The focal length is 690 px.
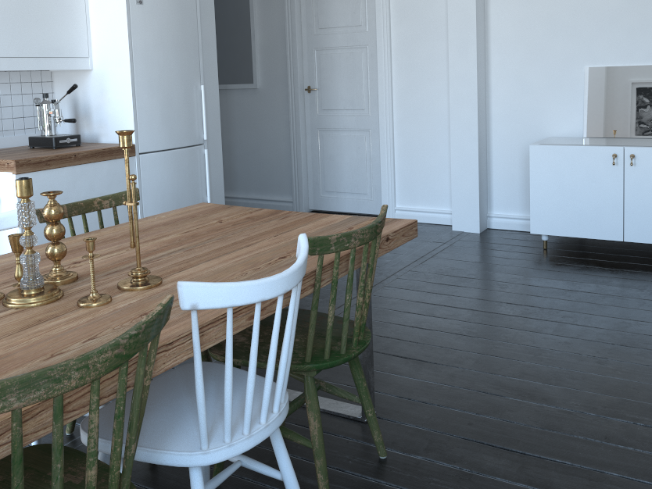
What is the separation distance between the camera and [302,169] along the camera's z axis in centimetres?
622

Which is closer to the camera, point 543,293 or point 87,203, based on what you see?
point 87,203

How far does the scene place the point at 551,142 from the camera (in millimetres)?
6439

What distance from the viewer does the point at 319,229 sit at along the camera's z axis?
2417 mm

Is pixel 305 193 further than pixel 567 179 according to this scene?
Yes

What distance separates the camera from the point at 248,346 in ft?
7.05

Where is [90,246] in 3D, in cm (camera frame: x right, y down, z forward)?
(-57, 0, 170)

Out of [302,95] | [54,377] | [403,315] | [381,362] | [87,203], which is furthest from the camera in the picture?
[302,95]

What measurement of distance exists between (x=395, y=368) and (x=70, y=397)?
1910 millimetres

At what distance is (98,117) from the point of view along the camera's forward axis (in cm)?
423

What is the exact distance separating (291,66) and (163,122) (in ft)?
6.83

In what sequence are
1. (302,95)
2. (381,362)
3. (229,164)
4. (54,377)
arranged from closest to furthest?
1. (54,377)
2. (381,362)
3. (302,95)
4. (229,164)

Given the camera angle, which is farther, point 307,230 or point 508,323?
point 508,323

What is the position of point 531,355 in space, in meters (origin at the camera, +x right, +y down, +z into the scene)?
(0.89, 0.48, 3.07)

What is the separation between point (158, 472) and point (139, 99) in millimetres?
2420

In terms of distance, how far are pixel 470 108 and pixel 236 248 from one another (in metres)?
3.34

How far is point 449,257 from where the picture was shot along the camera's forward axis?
4.66 metres

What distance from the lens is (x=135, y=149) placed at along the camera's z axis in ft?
13.5

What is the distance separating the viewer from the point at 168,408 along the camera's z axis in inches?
70.5

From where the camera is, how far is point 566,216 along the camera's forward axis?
4536 millimetres

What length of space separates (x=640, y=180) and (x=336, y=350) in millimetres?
2981

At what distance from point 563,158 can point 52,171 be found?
3.11 meters

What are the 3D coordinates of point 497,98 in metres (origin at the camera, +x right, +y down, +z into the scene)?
(1.32, -1.12, 5.14)
